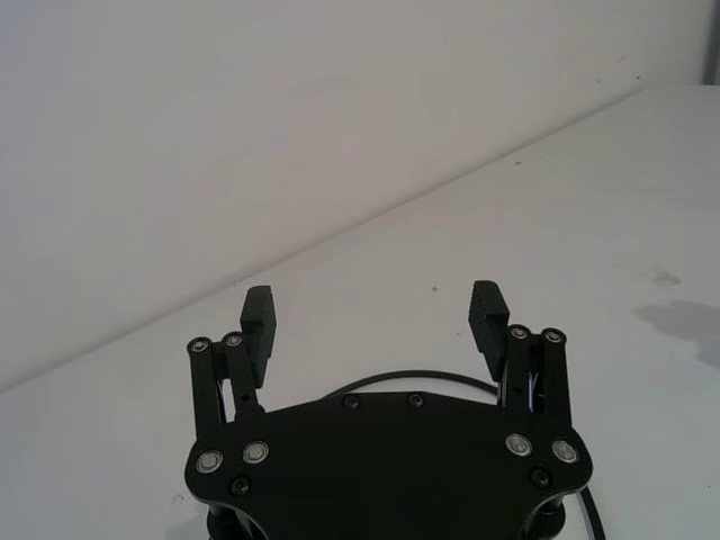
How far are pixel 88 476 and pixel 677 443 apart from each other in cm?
38.5

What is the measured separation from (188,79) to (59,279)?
8.86 inches

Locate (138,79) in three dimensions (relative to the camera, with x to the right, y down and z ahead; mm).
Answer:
(-189, -167, 375)

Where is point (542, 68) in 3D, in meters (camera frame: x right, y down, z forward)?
(0.237, -0.270, 0.573)

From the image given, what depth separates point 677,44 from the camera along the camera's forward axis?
0.67 m

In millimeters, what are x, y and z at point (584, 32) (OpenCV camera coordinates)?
(294, -320, 577)

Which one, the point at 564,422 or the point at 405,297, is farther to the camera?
the point at 405,297

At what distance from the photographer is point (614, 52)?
61.7cm

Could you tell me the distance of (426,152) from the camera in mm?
549

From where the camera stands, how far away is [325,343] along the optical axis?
0.38 m

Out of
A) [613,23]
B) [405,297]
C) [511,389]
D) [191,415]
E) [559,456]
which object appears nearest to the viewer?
[559,456]

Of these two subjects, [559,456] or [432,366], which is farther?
[432,366]

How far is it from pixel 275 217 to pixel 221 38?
0.18 metres

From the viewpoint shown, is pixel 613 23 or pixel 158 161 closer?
pixel 158 161

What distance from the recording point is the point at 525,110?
0.59 metres

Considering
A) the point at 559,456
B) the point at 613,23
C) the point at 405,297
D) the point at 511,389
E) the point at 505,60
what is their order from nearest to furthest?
the point at 559,456, the point at 511,389, the point at 405,297, the point at 505,60, the point at 613,23

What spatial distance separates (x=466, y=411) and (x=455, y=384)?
0.681ft

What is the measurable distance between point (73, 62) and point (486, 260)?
1.270 ft

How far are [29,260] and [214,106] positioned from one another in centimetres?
21.9

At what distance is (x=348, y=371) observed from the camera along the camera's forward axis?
0.34 m

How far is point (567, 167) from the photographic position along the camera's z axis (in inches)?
20.93

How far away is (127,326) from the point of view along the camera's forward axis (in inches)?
18.58

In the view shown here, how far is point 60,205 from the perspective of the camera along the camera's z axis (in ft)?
1.28
